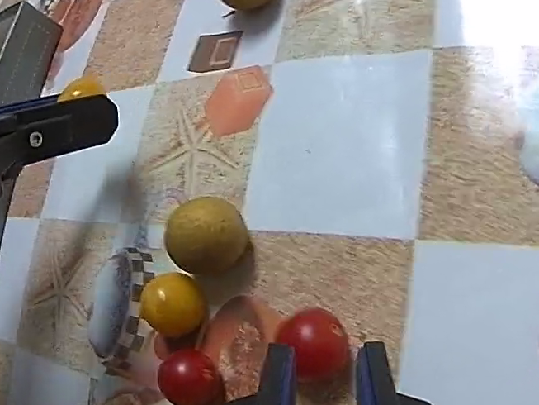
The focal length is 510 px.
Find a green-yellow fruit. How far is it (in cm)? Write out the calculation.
Pixel: (204, 235)
Opposite edges: (191, 198), (221, 278)
Size in the image = √((221 - 191)² + (278 - 198)²) = 85 px
True size ≈ 2.7 cm
Distance from the camera = focal length · true size / size in the image = 510 · 2.7 / 85 = 16.2 cm
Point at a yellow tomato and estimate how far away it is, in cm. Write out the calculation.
Pixel: (171, 302)
Opposite edges: (173, 272), (173, 340)
Size in the image = 340 - 272 = 68 px
True size ≈ 2.3 cm
Distance from the camera = focal length · true size / size in the image = 510 · 2.3 / 68 = 17.2 cm
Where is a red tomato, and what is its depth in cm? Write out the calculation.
Pixel: (311, 345)
Opposite edges: (296, 312), (336, 379)
Size in the image = √((336 - 296)² + (379 - 312)²) = 78 px
True size ≈ 2.2 cm
Distance from the camera = focal length · true size / size in the image = 510 · 2.2 / 78 = 14.4 cm
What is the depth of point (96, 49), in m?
0.25
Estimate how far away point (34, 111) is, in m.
0.14
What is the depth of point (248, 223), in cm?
17.5
